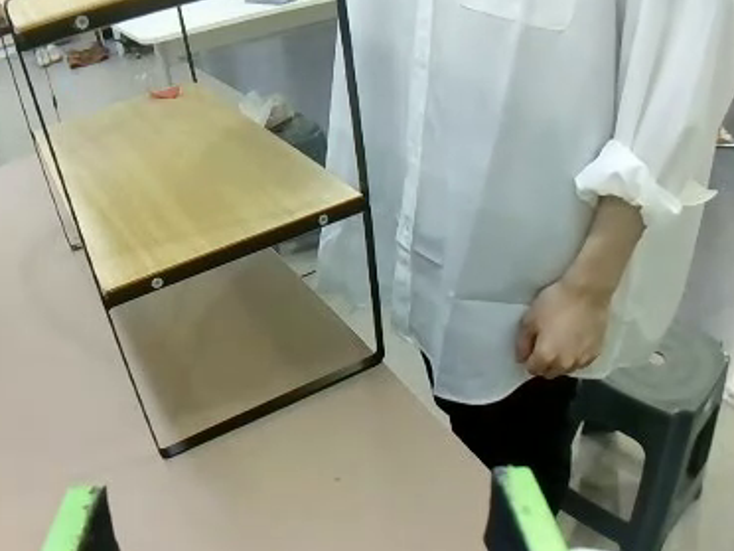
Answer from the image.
Input: Pixel [401, 166] — depth?
Output: Approximately 79.5 centimetres.
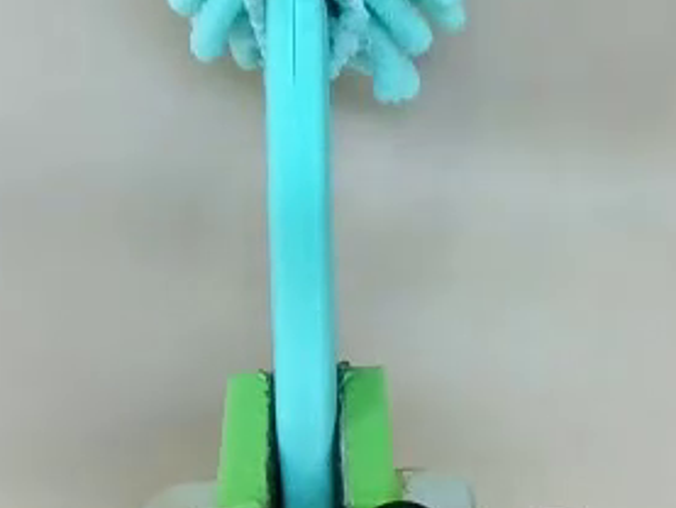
Input: Pixel [418, 179] — depth?
Output: Approximately 24.4 centimetres.
